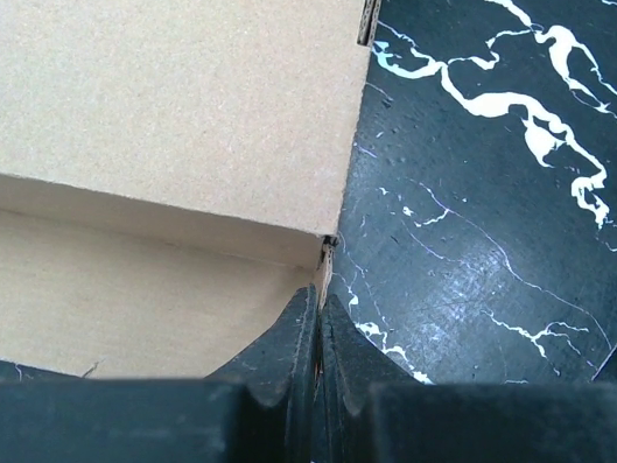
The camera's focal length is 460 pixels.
- If the end effector travels 20 mm straight along where it's pointed, does it stop short of the box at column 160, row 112? Yes or no?
- yes
- Determine whether the box is positioned to the right of the gripper in the frame. Yes or no?
- no
